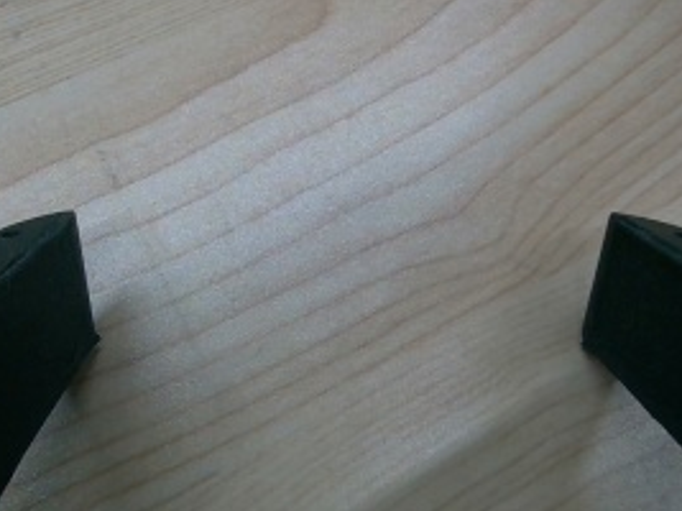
**Checking: how far is point (x=535, y=369) from my camera right now? [m]**
0.099

**Please tell me the depth of point (x=445, y=144) as seen from the camera. [m]**
0.116

**As seen in the photo, which lies farther from the camera: point (x=634, y=65) or point (x=169, y=379)?**
point (x=634, y=65)

**I'd like the distance from the camera to point (x=241, y=129). [m]**
0.113

**which one closer to camera, point (x=484, y=233) or point (x=647, y=364)?**
point (x=647, y=364)

**How much distance lies between point (x=634, y=65) and point (x=241, y=129), point to point? [m]**
0.090

